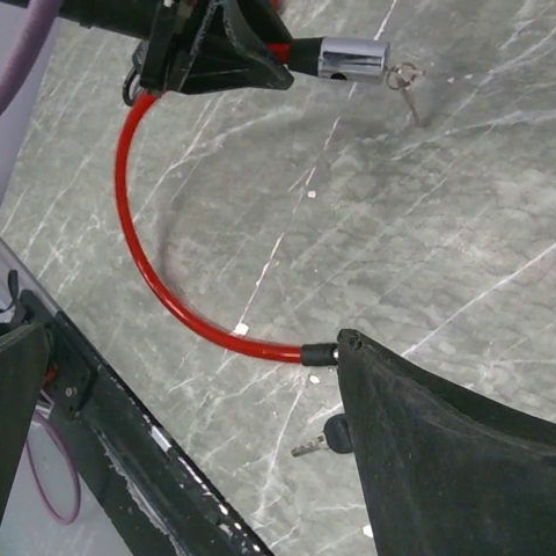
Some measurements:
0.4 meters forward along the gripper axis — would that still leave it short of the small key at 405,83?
no
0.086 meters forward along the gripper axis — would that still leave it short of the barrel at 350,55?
yes
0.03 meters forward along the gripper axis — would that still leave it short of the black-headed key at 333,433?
yes
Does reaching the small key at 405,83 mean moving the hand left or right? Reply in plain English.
In the photo, the small key at 405,83 is found to the right of the gripper.
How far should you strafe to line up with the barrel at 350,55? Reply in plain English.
The lateral shift required before the jaws line up with the barrel at 350,55 is 9.1 centimeters right.
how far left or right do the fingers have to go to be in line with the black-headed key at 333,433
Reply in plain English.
The side offset from the fingertips to the black-headed key at 333,433 works out to 9.5 centimeters right.
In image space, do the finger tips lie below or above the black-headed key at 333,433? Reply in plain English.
The finger tips appear above the black-headed key at 333,433 in the 2D image.
